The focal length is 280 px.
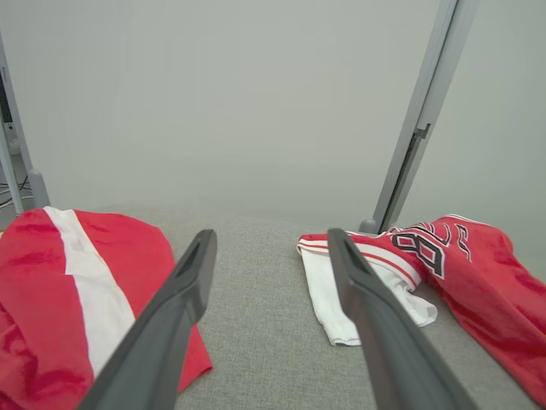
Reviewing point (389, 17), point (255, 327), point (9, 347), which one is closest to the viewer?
point (9, 347)

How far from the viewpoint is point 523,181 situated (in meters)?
0.660

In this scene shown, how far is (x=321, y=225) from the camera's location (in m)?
0.778

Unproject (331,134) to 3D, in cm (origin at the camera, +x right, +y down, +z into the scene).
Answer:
(14.0, -16.7, 66.9)

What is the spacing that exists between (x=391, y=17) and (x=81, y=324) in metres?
0.691

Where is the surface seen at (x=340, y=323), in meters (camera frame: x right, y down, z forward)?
(0.060, 0.104, 0.241)

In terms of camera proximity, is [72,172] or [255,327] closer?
[255,327]

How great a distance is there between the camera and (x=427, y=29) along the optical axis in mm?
556

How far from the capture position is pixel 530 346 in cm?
20.9

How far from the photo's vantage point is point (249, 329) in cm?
23.7

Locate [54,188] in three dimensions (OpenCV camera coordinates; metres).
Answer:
(-0.632, -0.049, 0.817)

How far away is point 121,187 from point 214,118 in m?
0.343

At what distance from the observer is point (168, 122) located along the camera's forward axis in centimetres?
69.6

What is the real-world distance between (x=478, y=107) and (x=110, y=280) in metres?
0.755

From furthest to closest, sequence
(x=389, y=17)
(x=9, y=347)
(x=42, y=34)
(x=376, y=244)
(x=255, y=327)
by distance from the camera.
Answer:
1. (x=42, y=34)
2. (x=389, y=17)
3. (x=376, y=244)
4. (x=255, y=327)
5. (x=9, y=347)

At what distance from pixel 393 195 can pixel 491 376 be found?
56.8cm

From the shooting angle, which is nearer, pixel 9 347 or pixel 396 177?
pixel 9 347

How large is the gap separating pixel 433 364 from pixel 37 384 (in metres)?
0.200

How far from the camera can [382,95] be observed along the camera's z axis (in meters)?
0.619

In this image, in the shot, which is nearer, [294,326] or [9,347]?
[9,347]

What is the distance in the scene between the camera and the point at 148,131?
0.712 metres

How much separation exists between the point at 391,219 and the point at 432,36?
427 millimetres

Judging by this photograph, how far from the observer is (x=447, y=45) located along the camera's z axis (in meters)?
0.570
